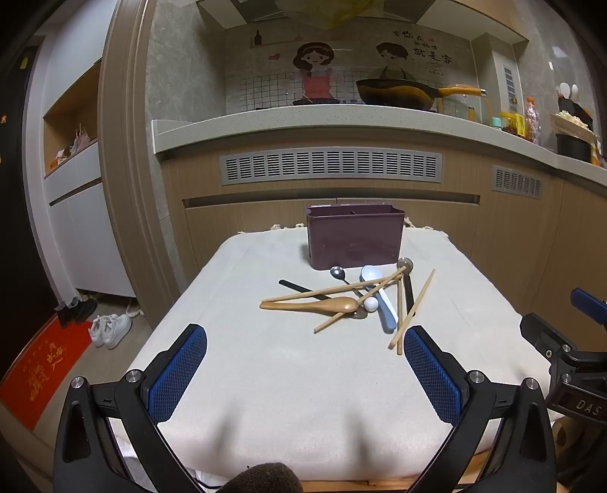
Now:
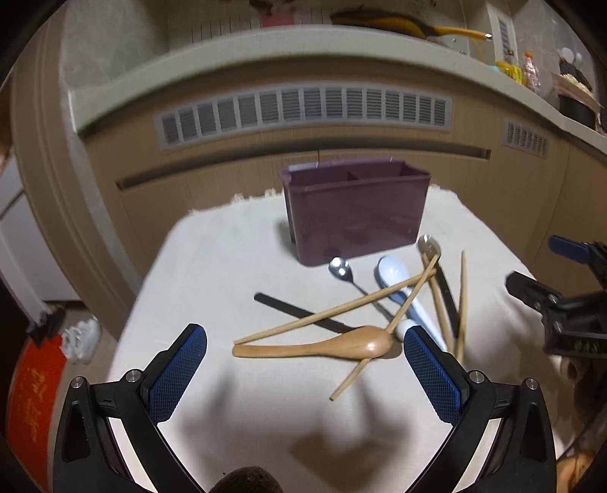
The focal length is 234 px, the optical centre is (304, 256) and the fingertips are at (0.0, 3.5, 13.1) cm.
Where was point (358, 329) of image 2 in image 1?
[339, 298]
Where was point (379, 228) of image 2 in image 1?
[373, 253]
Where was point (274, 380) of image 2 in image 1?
[281, 320]
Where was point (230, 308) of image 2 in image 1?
[262, 286]
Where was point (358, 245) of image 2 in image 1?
[355, 261]
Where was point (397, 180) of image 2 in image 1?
[381, 214]
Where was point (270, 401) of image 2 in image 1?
[277, 330]
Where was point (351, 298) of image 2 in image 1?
[339, 285]
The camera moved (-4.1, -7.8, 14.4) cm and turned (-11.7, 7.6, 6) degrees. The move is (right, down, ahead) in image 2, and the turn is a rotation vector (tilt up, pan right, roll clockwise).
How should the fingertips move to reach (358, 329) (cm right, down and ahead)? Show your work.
Same point in image 1: (339, 298)
Lens distortion: small
With the camera's turn undone = (339, 298) rotated by (11.7, -7.6, -6) degrees = (309, 247)
Parallax in y = 247 − 329 = -82 px
Pixels from centre = 247 − 256 = -9 px
Depth = (focal length × move down − pixels from centre × move ahead) / parallax = (234 × (-7.8) − (-9) × 14.4) / (-82) = (-1825.2 − (-129.6)) / (-82) = -1695.6 / (-82) = 20.7 cm
Right of the camera ≈ 5.0 cm
Down from the camera ≈ 6.7 cm
From the fingertips = (right, down, depth) − fingertips = (5.0, 6.7, 20.7) − (0.0, 3.5, 13.1) = (5.0, 3.2, 7.6) cm
If I closed now, would that point be between the fingertips? no
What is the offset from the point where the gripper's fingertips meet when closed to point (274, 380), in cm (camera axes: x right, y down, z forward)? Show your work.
Same point in image 1: (281, 320)
Lens distortion: too large to triangulate
Depth ≈ 18.0 cm
Right of the camera ≈ -2.6 cm
Down from the camera ≈ 10.6 cm
From the fingertips = (right, down, depth) − fingertips = (-2.6, 10.6, 18.0) − (0.0, 3.5, 13.1) = (-2.6, 7.1, 4.9) cm
If I closed now, would that point be between the fingertips? no
